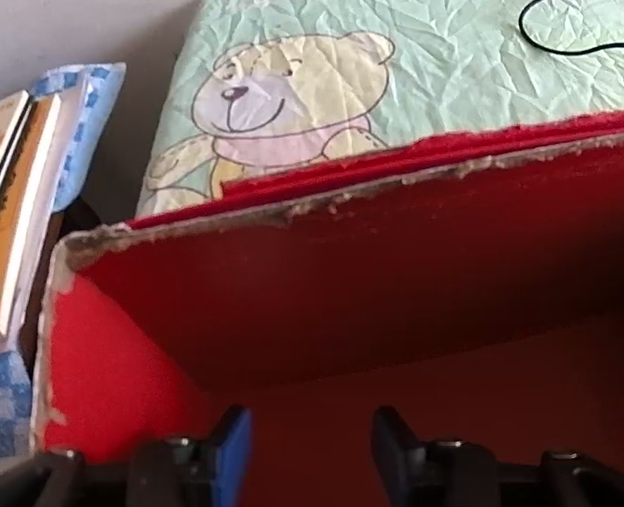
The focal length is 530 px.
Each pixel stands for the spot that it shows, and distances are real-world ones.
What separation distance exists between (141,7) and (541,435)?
541 mm

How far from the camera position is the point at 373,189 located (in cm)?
13.5

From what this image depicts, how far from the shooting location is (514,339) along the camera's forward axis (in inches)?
9.07

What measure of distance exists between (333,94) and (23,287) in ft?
0.834

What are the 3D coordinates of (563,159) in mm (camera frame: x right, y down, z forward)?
(70, -27, 133)

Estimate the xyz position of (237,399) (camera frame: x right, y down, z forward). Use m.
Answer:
(-0.035, 0.069, 0.241)

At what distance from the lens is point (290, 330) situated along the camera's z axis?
19.5 cm

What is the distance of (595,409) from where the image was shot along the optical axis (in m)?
0.206

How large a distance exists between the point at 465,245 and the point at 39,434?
134 millimetres

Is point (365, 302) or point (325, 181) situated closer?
point (325, 181)

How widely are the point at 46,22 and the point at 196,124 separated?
0.308 meters

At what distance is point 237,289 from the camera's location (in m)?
0.167

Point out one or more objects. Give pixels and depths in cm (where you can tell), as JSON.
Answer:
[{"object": "red cardboard box", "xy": [439, 272], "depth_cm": 17.4}, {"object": "bear-print sheet", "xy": [369, 55], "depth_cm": 38.1}, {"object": "charger cable", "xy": [615, 5]}]

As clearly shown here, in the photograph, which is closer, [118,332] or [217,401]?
[118,332]

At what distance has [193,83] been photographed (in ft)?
1.313

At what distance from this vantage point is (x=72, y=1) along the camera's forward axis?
19.09 inches

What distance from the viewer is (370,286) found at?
17.5 cm

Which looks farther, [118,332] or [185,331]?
[185,331]
